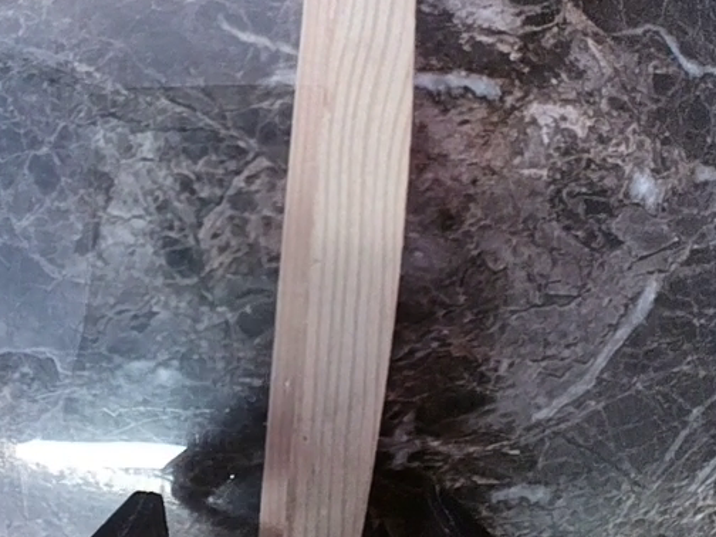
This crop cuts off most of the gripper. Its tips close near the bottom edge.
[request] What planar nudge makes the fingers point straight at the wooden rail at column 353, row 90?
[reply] 0.010 m to the right / 0.081 m up.
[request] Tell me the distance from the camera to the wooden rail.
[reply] 0.078 m.
